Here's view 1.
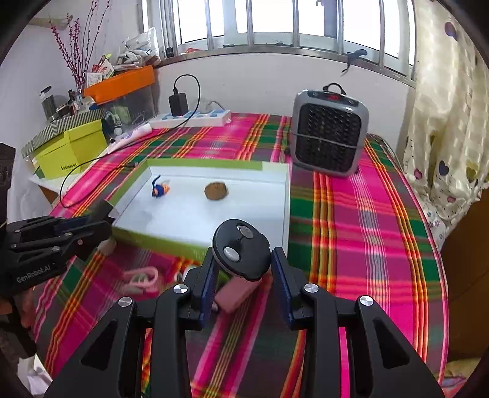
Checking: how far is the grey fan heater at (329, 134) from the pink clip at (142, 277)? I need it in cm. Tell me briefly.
About 29.8 cm apart.
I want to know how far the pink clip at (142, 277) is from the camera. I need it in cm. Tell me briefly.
Somewhere near 16.7 cm.
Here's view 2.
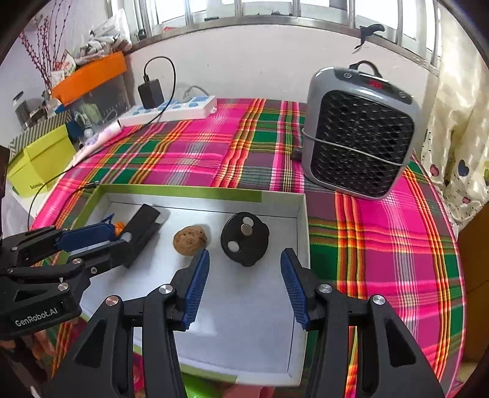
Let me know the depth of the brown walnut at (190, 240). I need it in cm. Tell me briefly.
14.8 cm, roughly.
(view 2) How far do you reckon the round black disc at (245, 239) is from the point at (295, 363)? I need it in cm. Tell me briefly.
They're about 10.9 cm apart.
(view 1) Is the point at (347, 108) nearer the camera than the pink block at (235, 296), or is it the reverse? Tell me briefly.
Looks like the pink block at (235, 296).
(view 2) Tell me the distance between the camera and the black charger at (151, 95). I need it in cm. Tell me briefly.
33.2 cm, roughly.
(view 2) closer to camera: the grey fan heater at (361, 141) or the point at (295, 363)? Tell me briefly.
That would be the point at (295, 363).
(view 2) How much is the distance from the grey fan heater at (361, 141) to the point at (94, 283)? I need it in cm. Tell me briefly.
My estimate is 30.2 cm.
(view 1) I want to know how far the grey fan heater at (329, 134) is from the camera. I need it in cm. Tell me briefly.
23.8 cm, roughly.
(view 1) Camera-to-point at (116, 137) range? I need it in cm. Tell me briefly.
I'd estimate 51.1 cm.
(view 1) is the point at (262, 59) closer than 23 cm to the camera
No.
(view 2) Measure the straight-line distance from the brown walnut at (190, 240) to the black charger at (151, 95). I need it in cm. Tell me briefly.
About 36.9 cm.
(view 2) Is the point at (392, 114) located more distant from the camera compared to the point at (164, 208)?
No.
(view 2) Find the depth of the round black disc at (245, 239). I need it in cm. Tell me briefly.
The depth is 15.0 cm.
